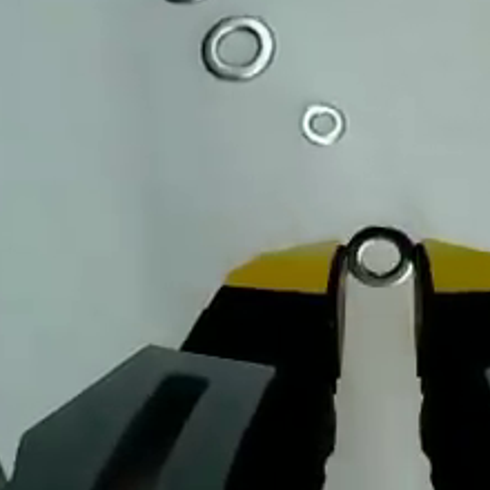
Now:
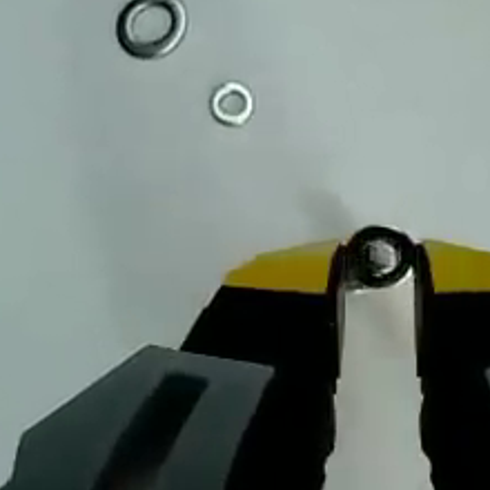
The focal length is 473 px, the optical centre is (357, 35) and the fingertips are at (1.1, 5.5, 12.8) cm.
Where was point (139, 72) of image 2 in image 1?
[226, 94]
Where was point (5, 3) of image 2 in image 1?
[78, 25]
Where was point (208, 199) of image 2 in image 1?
[301, 217]
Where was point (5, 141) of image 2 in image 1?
[83, 161]
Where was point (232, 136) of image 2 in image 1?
[325, 156]
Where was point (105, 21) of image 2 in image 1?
[187, 44]
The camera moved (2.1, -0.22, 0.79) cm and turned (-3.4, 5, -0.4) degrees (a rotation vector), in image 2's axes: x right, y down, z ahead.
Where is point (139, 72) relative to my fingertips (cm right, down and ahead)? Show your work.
In image 1: (226, 94)
Lens distortion: too large to triangulate
Estimated depth ≈ 20.4 cm
Right of the camera ≈ -10.2 cm
Down from the camera ≈ 1.7 cm
Offset = (right, down, depth) - fingertips = (-10.2, 1.7, 20.4) - (1.1, 5.5, 12.8) = (-11.3, -3.8, 7.6) cm
If I closed now, would that point be between the fingertips? no
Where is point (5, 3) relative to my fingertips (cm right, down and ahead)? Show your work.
In image 1: (78, 25)
Lens distortion: too large to triangulate
Estimated depth ≈ 21.0 cm
Right of the camera ≈ -19.7 cm
Down from the camera ≈ -1.8 cm
Offset = (right, down, depth) - fingertips = (-19.7, -1.8, 21.0) - (1.1, 5.5, 12.8) = (-20.8, -7.3, 8.2) cm
If I closed now, would that point be between the fingertips? no
